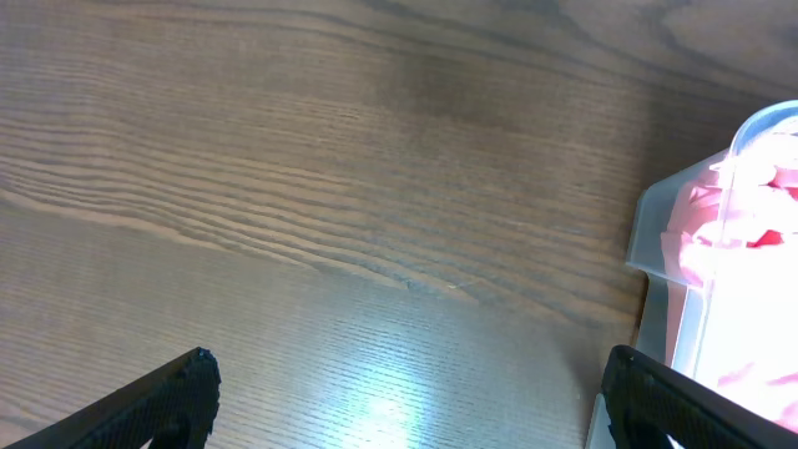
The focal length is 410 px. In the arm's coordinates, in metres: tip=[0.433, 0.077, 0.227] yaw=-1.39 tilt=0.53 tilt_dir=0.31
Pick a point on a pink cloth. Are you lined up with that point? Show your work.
Pink cloth: pixel (749, 266)
Going straight down, the gripper lands at: (422, 286)
Error right in the picture ≈ 0.181 m
Error up in the picture ≈ 0.021 m
Picture right, in the arm's axes = (cos(yaw), sin(yaw)) = (cos(-1.39), sin(-1.39)) = (0.180, -0.984)
Picture up, in the arm's axes = (-sin(yaw), cos(yaw)) = (0.984, 0.180)
Move = error right · picture right + error up · picture up = 0.181 · (0.180, -0.984) + 0.021 · (0.984, 0.180) = (0.053, -0.174) m
Target = tip + move = (0.433, 0.077) + (0.053, -0.174) = (0.486, -0.097) m
Distance to move = √(0.053² + (-0.174)²) = 0.182 m
Lined up (within 0.02 m)? 0.182 ≥ 0.02, so no
